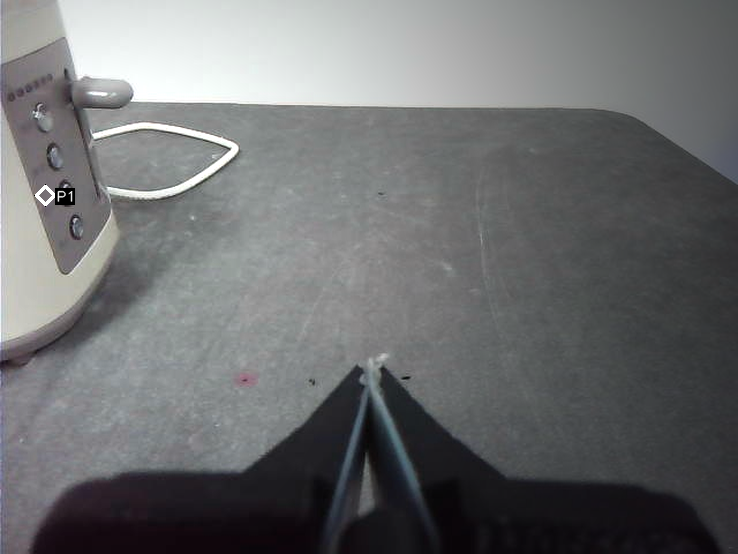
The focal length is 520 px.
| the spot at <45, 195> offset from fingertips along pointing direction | 14.8 centimetres |
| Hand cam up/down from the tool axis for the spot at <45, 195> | Up |
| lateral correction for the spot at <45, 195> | Left |
